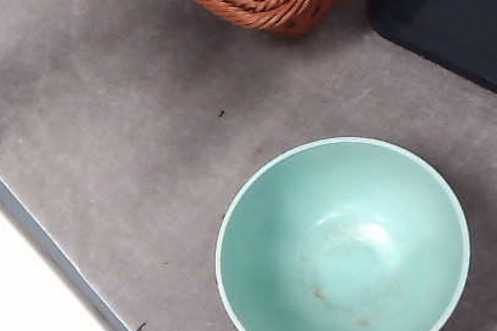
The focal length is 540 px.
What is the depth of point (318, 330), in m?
0.301
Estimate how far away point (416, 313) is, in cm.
27.3
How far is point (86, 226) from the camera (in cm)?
40.4
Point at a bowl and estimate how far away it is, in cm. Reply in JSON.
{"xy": [342, 260], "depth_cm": 31.5}
